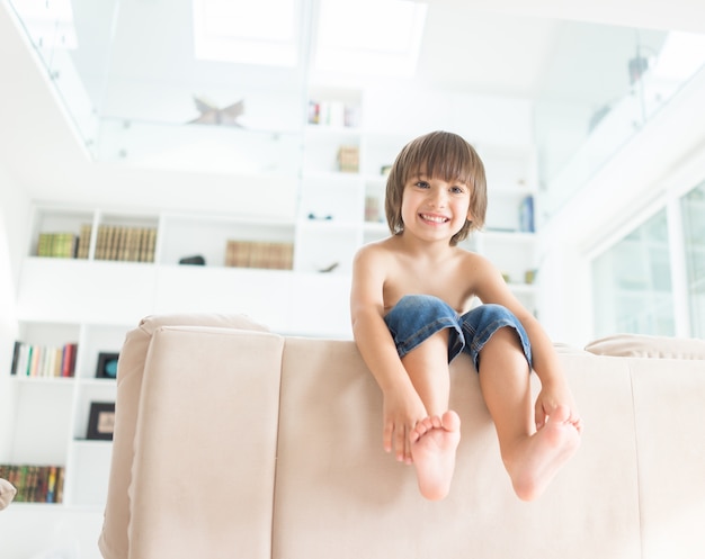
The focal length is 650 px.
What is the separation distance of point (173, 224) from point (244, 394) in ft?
13.9

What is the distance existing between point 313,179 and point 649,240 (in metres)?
2.42

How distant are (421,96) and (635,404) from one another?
4.41 meters

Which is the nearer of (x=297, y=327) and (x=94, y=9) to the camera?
(x=94, y=9)

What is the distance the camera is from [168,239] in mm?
4996

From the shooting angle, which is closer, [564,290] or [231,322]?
[231,322]

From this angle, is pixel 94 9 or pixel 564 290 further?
pixel 564 290

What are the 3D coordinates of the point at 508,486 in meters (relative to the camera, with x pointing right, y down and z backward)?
(0.26, 0.34, -1.06)

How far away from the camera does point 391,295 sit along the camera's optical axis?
1345 mm

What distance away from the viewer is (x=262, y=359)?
1.04m

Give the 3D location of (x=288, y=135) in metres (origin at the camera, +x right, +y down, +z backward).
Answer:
(-0.42, -0.96, -4.31)

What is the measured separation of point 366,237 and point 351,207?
275mm

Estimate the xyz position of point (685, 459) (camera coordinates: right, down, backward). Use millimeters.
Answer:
(586, 317, -1143)

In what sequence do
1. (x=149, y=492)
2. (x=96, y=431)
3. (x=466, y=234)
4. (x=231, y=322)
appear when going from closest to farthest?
(x=149, y=492) → (x=231, y=322) → (x=466, y=234) → (x=96, y=431)

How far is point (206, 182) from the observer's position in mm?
4324

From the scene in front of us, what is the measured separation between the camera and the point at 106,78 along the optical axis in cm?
399

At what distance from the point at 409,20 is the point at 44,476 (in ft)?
13.9

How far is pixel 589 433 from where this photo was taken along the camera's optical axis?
1120mm

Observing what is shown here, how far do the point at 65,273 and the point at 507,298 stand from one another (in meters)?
4.02

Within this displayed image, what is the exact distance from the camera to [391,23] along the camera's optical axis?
5109 mm

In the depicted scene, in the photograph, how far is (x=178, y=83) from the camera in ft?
14.4

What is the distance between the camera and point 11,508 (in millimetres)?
3678

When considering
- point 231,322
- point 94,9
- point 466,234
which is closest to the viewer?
point 231,322
